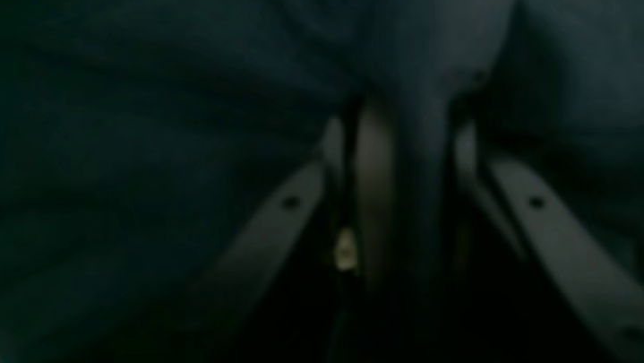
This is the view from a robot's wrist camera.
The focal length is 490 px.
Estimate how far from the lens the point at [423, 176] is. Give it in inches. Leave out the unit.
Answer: 3.8
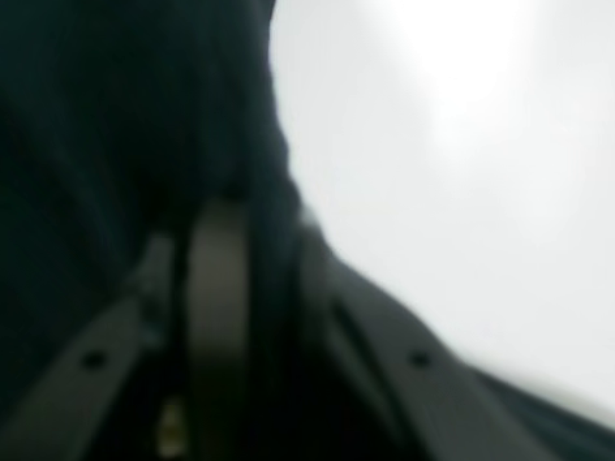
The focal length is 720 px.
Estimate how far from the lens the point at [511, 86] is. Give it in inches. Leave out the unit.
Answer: 5.3
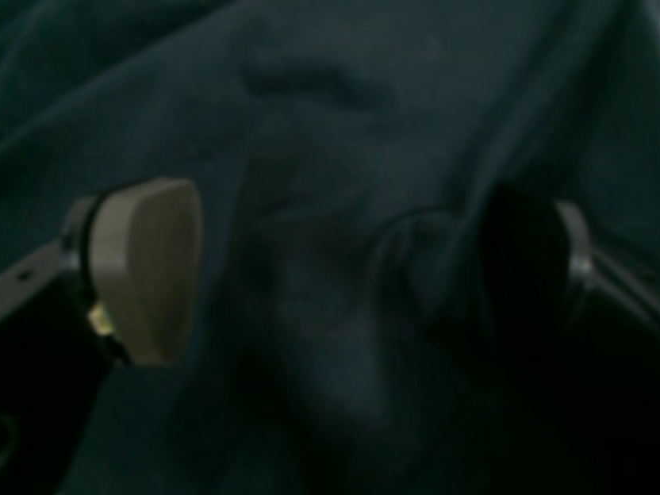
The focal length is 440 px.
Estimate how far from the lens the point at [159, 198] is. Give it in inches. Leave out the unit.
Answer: 3.1
